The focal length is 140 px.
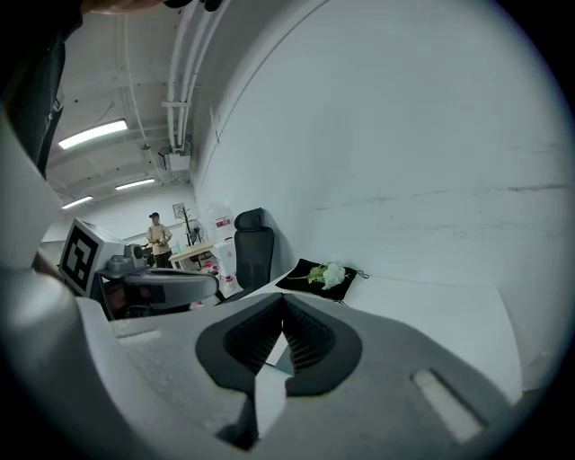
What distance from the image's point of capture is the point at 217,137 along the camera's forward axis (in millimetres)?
1477

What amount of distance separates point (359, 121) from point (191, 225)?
447.3 centimetres

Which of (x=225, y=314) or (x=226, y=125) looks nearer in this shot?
(x=225, y=314)

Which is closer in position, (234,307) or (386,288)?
(234,307)

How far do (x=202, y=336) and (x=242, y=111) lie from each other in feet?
4.64

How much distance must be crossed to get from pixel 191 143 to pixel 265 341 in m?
4.08

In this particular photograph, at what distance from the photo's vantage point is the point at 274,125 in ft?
2.32

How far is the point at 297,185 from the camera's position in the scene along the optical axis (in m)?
0.70

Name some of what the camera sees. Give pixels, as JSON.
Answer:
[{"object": "person", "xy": [158, 236]}]

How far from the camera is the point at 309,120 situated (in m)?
0.54

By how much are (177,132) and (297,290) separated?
3.00 m

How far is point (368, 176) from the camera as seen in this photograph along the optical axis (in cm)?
42.8

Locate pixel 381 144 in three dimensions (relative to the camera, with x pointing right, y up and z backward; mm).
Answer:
(328, 285, -360)

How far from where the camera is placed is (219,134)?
1408 millimetres

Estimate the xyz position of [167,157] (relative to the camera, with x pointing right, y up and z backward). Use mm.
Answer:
(-2727, 1650, -2381)

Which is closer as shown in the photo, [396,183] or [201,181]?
[396,183]

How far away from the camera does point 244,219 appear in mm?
1106

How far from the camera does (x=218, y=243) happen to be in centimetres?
161.7
